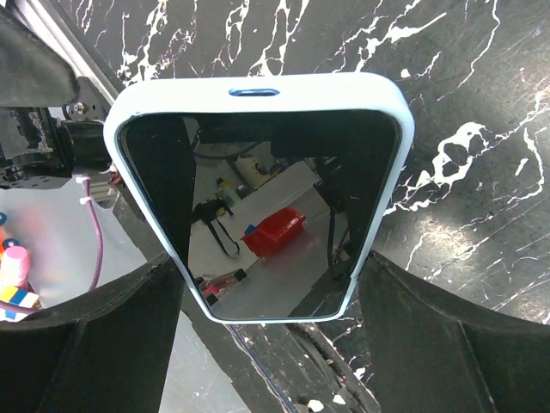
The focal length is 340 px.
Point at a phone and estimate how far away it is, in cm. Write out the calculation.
Pixel: (260, 178)
Edge pixels: (138, 204), (390, 195)
Apparent size = sqrt((390 - 138)^2 + (204 - 195)^2) = 252 px
Actual size: about 7.2 cm
Distance from the camera = focal length * actual size / apparent size = 340 * 7.2 / 252 = 9.7 cm
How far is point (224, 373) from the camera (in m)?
0.39
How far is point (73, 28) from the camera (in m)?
0.43
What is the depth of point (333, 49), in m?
0.24
